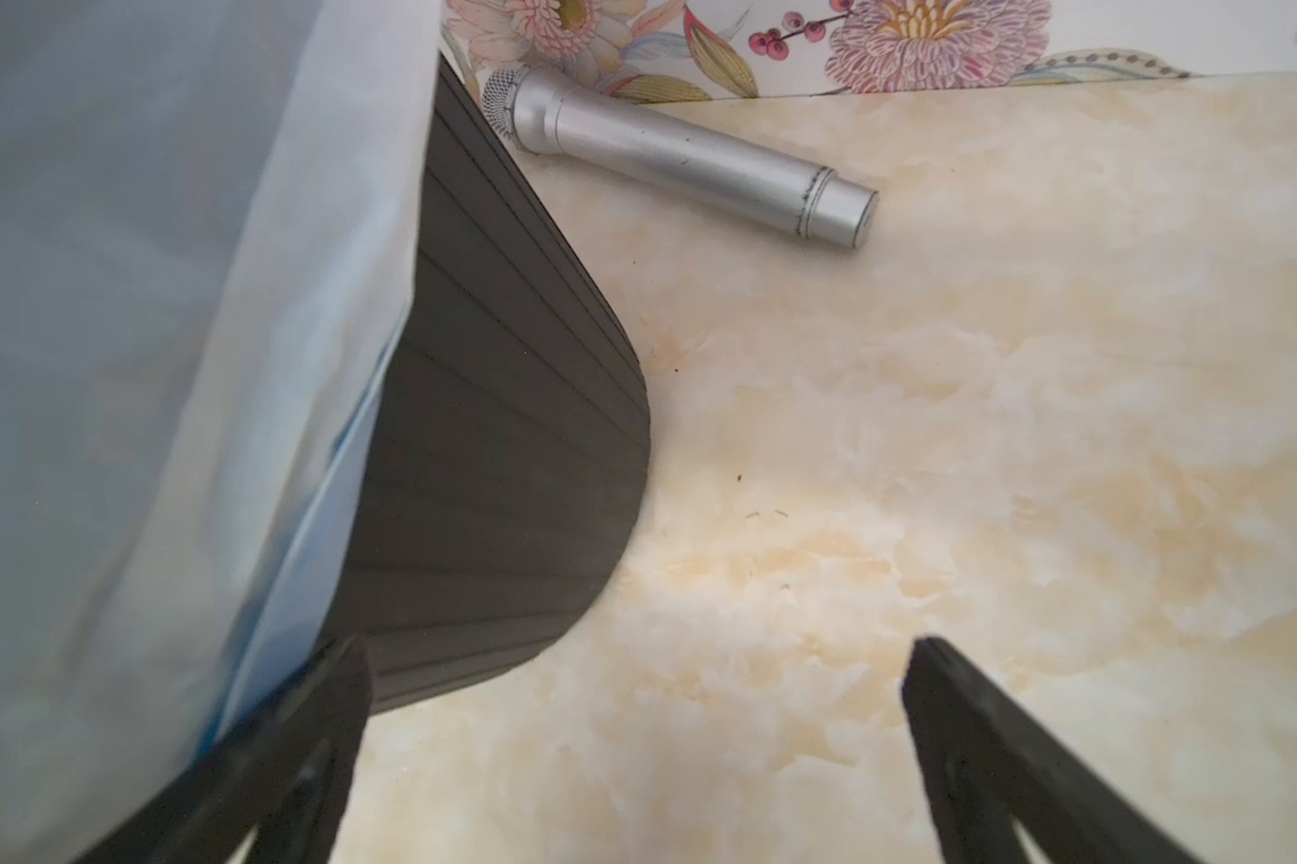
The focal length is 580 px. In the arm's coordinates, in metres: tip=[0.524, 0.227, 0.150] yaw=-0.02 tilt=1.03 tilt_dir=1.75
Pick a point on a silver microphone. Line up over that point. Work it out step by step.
Silver microphone: at (542, 107)
Where the gripper would land: (756, 703)
Error right in the image ≈ -0.083 m
Error up in the image ≈ 0.267 m
Image right, in the arm's axes = (cos(yaw), sin(yaw)) = (cos(-0.02), sin(-0.02)) = (1.000, -0.020)
Image up, in the arm's axes = (-sin(yaw), cos(yaw)) = (0.020, 1.000)
Move = error right × image right + error up × image up = -0.083 × (1.000, -0.020) + 0.267 × (0.020, 1.000) = (-0.078, 0.269) m
New position = tip + move = (0.524, 0.227) + (-0.078, 0.269) = (0.446, 0.496) m
Distance to move = √((-0.078)² + 0.269²) = 0.280 m
Lined up before the move (within 0.02 m)? 0.280 ≥ 0.02, so no
